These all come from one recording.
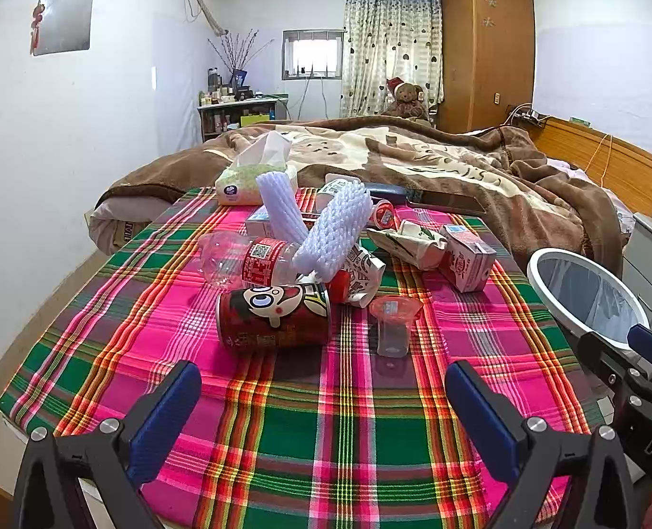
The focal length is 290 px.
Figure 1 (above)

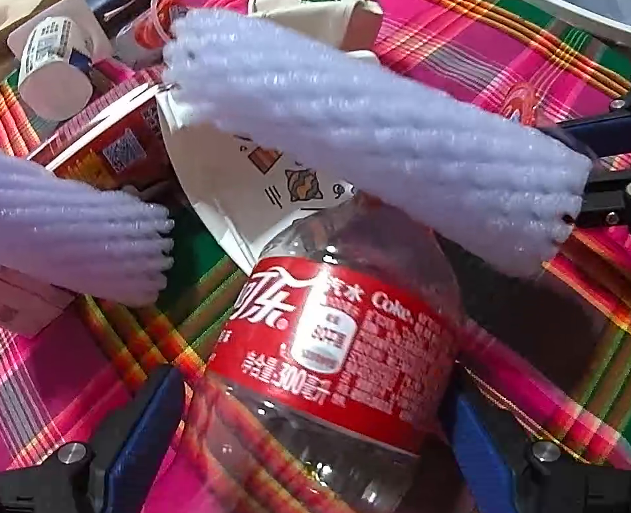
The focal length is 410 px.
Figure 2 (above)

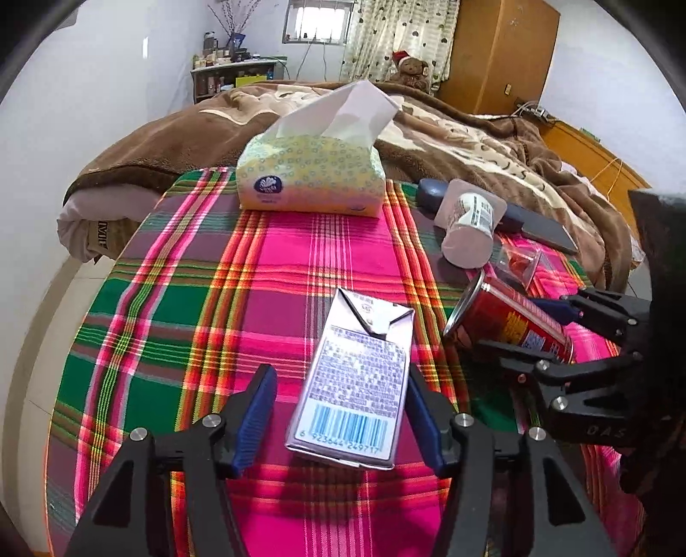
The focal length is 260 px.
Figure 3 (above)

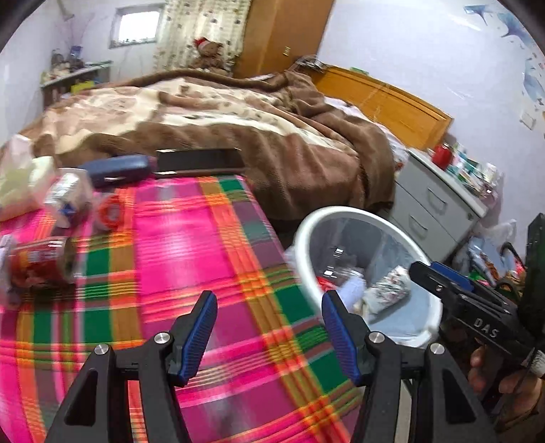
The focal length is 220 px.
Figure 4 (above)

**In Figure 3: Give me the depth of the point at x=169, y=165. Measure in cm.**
32.6

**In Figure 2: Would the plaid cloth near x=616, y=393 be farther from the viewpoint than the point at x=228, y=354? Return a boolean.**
true

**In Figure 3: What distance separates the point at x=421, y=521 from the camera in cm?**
9.7

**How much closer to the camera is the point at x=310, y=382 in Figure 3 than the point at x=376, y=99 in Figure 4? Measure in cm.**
106.5

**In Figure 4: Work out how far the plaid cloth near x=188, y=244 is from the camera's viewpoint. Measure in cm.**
22.8

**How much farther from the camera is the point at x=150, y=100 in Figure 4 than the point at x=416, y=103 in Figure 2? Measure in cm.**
71.2

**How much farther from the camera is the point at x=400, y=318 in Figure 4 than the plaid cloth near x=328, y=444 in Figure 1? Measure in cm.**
11.2

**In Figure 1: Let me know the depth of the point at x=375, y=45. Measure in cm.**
209.7

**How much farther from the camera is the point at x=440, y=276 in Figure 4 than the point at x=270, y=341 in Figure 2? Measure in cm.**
5.4

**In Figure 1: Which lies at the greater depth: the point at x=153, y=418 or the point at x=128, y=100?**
point at x=128, y=100

